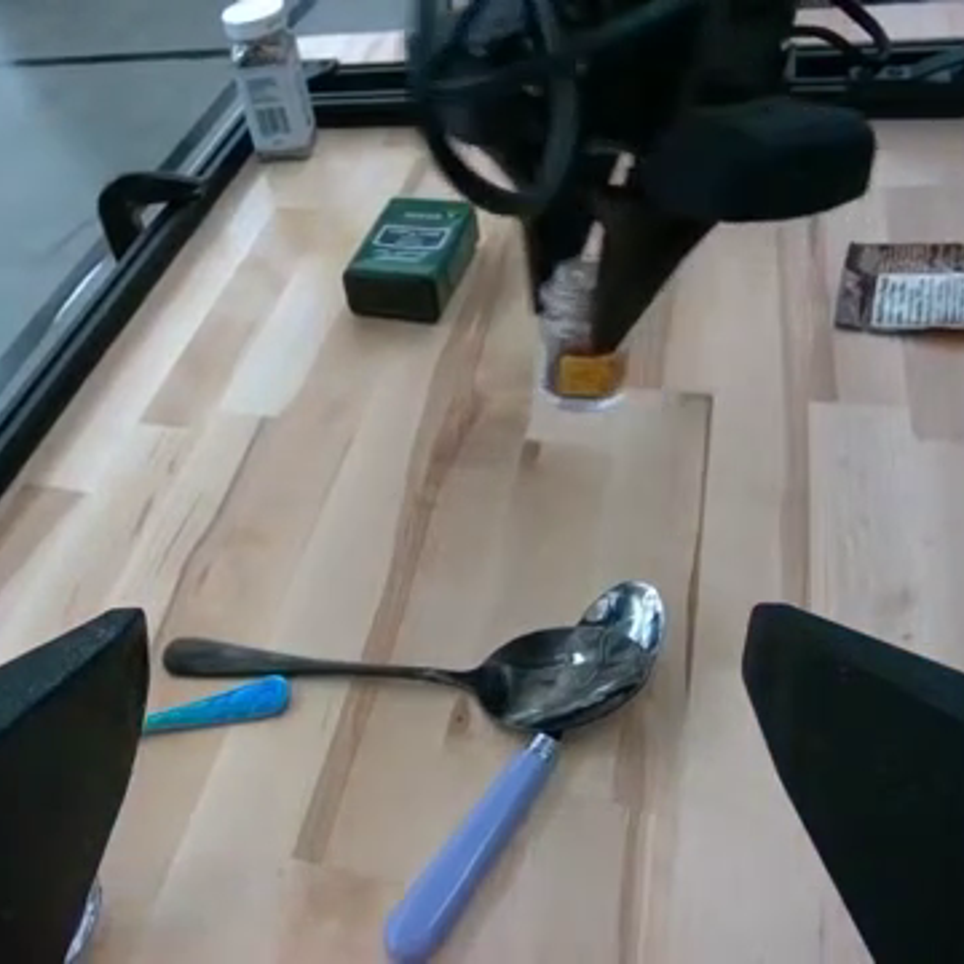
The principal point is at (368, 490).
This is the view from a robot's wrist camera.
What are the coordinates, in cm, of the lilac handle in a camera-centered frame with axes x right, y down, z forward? (4.8, 10.8, 31.4)
